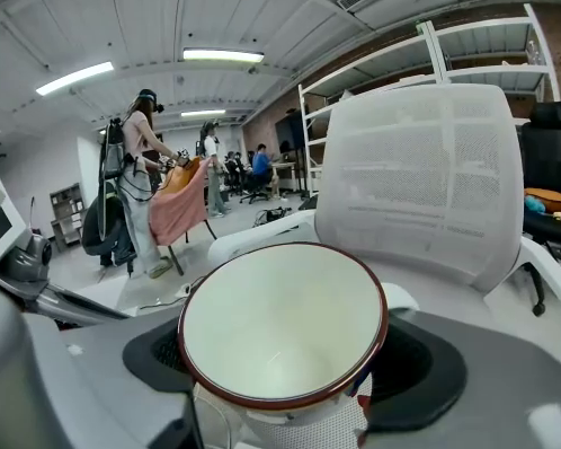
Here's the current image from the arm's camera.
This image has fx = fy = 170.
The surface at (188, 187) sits 4.1 feet from the camera.
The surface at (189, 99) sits 11.7 feet from the camera.
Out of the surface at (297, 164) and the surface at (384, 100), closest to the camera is the surface at (384, 100).
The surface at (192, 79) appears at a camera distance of 8.8 feet.
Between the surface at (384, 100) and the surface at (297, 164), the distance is 10.8 feet.
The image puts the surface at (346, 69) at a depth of 5.1 feet.
